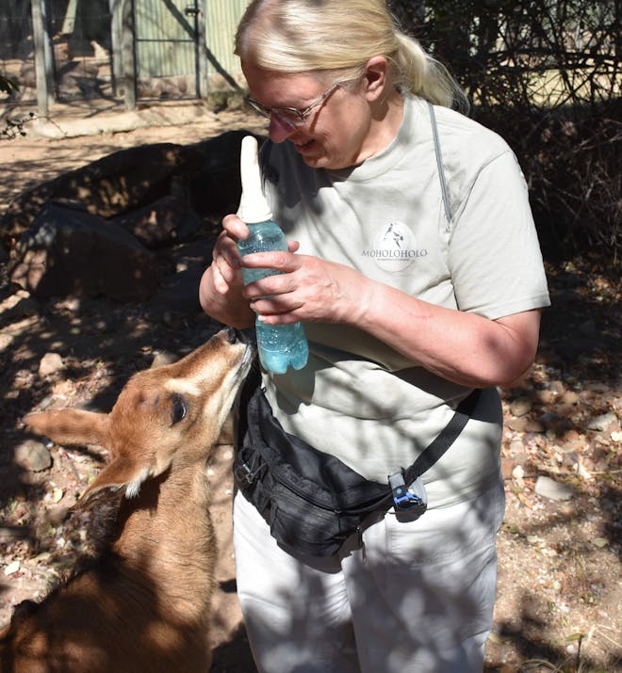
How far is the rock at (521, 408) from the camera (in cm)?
564.5
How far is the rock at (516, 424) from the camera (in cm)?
552.3
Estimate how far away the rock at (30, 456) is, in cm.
507.8
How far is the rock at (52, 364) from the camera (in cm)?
609.0
